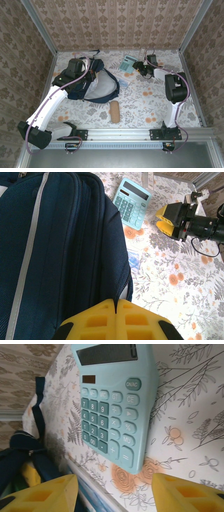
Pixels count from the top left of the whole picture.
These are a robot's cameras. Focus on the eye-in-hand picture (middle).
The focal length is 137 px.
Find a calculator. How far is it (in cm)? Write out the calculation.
Location: (132, 203)
Edges: (114, 196), (145, 210)
Apparent size = sqrt((145 - 114)**2 + (210 - 196)**2) = 34 px
Physical size ~ 11.7 cm
Depth = focal length * physical size / apparent size = 137 * 11.7 / 34 = 47.1 cm
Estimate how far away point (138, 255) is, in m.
0.427
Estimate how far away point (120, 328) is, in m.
0.060
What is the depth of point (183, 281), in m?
0.483
